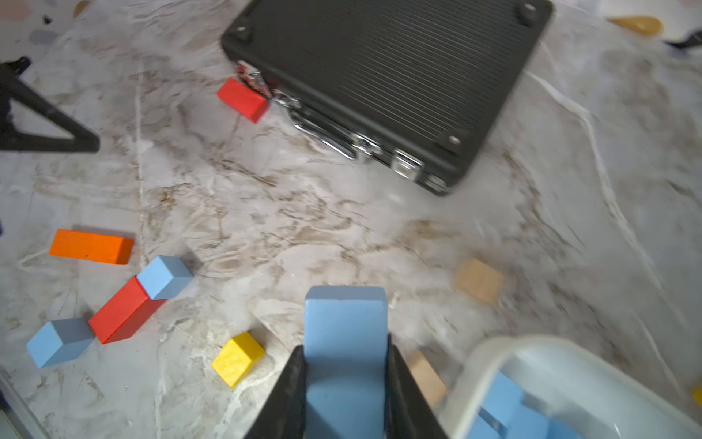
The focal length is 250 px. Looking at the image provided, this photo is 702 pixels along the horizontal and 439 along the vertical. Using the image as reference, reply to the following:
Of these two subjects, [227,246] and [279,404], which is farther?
[227,246]

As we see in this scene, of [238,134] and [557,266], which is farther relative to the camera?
[238,134]

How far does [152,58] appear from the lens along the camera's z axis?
0.355 meters

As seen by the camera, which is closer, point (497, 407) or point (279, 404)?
point (279, 404)

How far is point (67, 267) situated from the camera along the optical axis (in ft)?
0.962

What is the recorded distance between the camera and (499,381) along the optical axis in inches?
7.76

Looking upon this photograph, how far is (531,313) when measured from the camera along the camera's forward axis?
23.7 centimetres

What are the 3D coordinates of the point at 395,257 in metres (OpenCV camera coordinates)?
(0.053, 0.039, 0.261)

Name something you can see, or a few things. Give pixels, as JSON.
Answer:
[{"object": "white tub", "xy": [494, 348]}]

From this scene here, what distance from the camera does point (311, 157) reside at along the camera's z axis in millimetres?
296

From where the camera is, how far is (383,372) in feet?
0.272

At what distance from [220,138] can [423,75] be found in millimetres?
249

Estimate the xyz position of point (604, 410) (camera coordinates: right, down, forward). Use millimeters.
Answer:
(224, 155, 212)

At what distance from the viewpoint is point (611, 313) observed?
23.1 cm

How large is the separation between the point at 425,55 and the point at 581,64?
0.685 ft

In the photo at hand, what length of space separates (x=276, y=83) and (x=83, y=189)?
11.29 inches

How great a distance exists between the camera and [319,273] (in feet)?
0.867

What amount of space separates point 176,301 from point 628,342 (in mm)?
448
